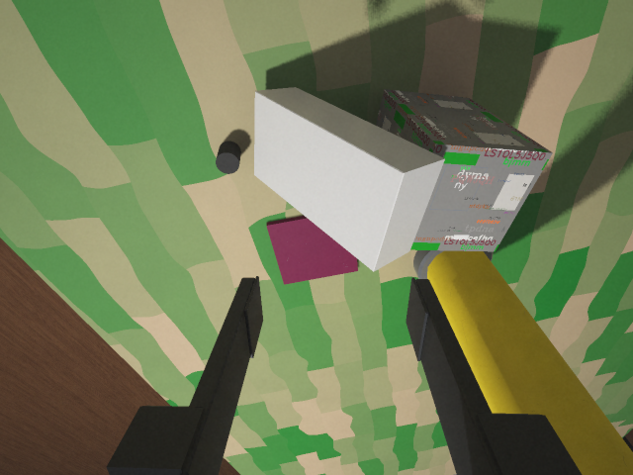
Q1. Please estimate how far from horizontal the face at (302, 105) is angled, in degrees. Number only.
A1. 90

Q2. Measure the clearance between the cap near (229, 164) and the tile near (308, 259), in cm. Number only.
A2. 7.5

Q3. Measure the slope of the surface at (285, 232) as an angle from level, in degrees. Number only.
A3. 0

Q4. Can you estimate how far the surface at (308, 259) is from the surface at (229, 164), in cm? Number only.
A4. 14.8

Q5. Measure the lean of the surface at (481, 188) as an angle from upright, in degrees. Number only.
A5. 90

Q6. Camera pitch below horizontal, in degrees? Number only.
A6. 51

